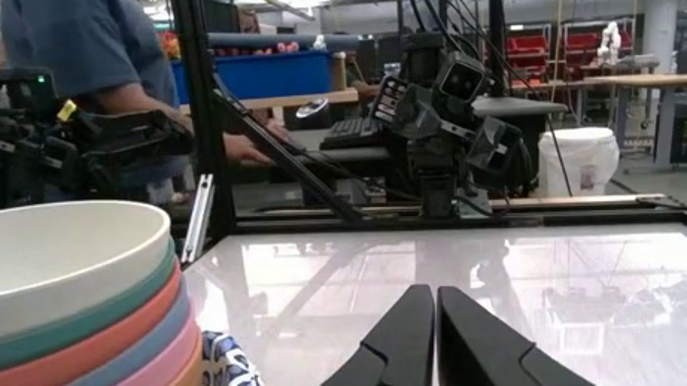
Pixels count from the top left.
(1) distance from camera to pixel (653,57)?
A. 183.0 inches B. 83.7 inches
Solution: A. 183.0 inches
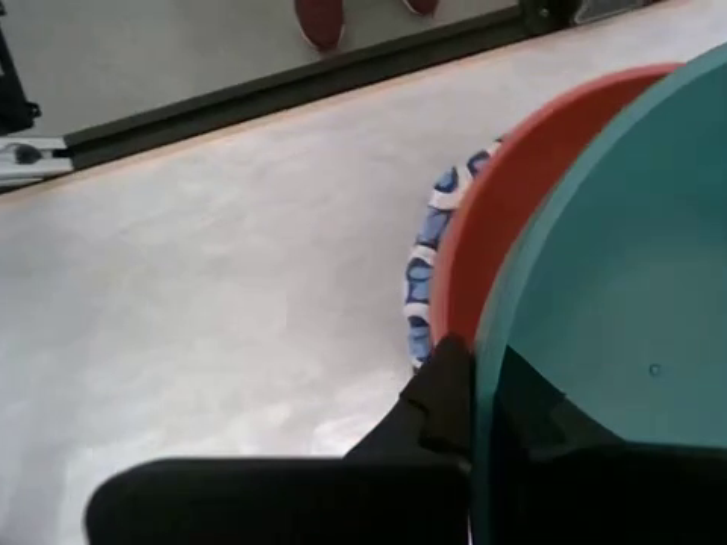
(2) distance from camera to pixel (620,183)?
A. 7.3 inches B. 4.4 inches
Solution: B. 4.4 inches
